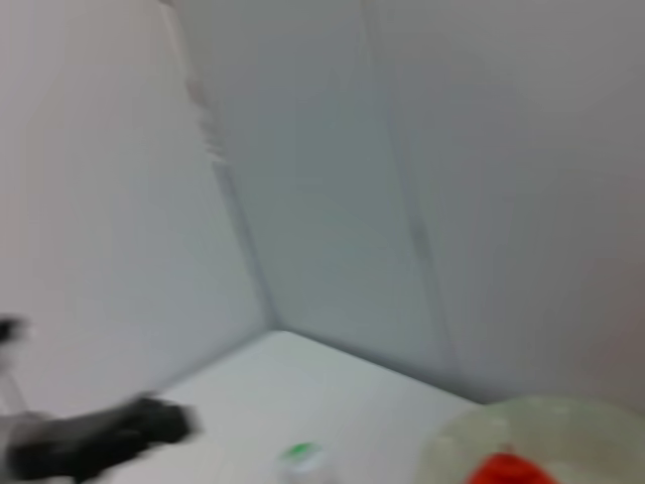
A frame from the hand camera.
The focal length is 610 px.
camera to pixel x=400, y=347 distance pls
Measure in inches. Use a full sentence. The range from the camera to pixel x=400, y=347 is 32.9 in.
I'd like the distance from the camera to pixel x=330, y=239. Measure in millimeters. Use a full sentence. Along the camera's viewing axis, pixel x=330, y=239 is 859 mm out.
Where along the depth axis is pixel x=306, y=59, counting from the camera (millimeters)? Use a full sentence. From the viewpoint of this photo, pixel x=306, y=59 is 733 mm away.
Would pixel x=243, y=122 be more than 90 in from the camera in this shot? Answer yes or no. no
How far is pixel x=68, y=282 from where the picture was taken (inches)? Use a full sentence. The estimated depth of pixel x=68, y=282 from the camera is 32.6 in.
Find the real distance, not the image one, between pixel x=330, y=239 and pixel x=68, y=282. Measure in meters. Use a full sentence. The real-world distance between pixel x=330, y=239 and pixel x=68, y=282 is approximately 0.359 m.
